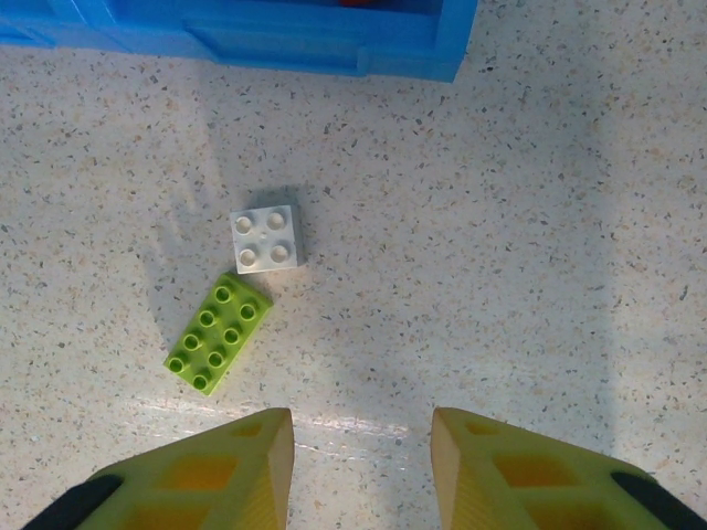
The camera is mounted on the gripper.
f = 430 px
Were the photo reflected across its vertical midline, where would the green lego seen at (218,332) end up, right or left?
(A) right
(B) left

(A)

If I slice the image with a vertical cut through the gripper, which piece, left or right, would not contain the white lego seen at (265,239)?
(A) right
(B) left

(A)

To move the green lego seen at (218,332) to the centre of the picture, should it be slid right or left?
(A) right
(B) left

(A)

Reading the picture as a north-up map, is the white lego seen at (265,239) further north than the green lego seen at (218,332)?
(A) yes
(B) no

(A)

